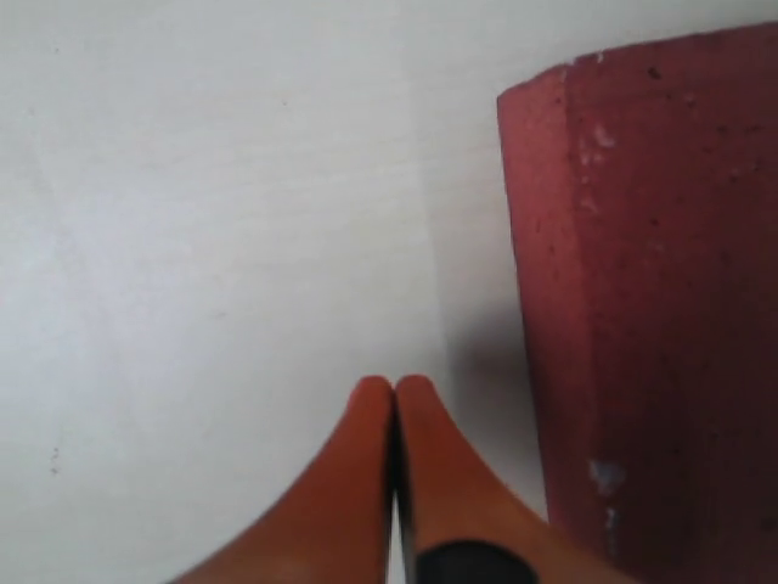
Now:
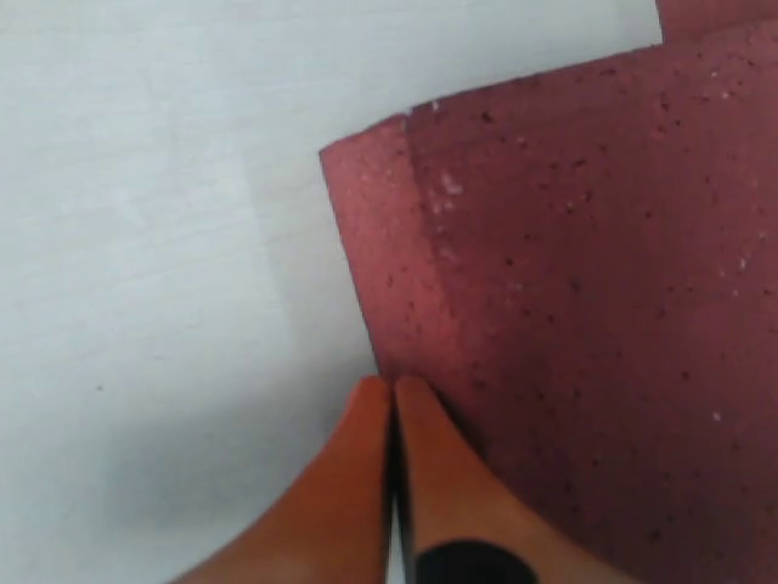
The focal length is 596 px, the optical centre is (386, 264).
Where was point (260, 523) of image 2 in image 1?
on the gripper
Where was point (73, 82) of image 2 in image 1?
out of view
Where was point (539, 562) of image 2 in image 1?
on the gripper
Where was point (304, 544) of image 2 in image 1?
on the gripper
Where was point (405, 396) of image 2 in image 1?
on the gripper
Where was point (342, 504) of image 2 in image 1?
on the gripper
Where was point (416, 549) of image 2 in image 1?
on the gripper
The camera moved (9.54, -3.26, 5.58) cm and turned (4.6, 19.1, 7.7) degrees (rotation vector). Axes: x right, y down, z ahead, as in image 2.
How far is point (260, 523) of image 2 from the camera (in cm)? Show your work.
Same point in image 1: it moves with the camera, so can't triangulate
Depth by eye: about 7.0 cm
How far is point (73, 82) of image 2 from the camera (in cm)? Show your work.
Same point in image 1: out of view, so can't triangulate
Depth by eye: about 11.7 cm
